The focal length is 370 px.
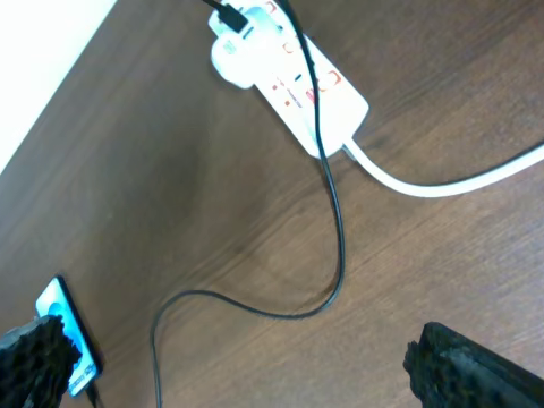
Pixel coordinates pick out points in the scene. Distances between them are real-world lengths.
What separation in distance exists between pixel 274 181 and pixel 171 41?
9.49 inches

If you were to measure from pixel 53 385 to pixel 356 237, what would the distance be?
28.1 centimetres

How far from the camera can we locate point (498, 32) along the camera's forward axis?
301 mm

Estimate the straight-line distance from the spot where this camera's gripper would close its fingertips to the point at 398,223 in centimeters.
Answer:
25.6

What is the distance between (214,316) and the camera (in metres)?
0.398

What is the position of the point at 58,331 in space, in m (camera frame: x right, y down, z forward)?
(-0.057, 0.034, 0.094)

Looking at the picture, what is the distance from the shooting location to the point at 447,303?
30.2 centimetres

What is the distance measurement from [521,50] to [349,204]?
0.576 feet

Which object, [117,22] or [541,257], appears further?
[117,22]

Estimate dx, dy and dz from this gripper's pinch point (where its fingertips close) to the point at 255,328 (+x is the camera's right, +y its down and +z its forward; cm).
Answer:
(-1.0, 9.2, 28.0)

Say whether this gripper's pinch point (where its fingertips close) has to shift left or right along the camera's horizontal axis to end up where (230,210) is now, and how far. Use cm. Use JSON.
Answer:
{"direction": "left", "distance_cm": 3.8}

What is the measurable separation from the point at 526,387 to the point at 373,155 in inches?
11.17

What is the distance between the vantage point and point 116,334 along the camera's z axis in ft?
1.520

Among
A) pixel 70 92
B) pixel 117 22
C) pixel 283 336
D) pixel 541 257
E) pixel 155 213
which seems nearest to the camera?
pixel 541 257

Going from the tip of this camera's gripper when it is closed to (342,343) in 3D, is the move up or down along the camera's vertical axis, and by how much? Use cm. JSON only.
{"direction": "down", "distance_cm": 9.1}

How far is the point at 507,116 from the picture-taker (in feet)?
0.964

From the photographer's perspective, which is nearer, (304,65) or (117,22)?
(304,65)

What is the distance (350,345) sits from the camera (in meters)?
0.332

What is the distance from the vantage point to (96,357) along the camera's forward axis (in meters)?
0.476

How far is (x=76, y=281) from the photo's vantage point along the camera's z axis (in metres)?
0.507

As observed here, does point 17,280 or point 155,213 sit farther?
point 17,280

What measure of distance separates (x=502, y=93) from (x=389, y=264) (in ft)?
0.528

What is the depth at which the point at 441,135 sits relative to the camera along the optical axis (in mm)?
313

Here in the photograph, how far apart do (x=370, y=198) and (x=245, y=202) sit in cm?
12.9

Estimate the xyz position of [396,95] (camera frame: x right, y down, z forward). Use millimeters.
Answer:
(109, -95, 331)

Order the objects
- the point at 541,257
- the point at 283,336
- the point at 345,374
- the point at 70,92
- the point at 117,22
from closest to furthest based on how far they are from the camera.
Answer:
the point at 541,257 → the point at 345,374 → the point at 283,336 → the point at 117,22 → the point at 70,92

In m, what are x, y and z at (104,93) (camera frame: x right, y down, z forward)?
(-0.241, -0.159, 0.511)
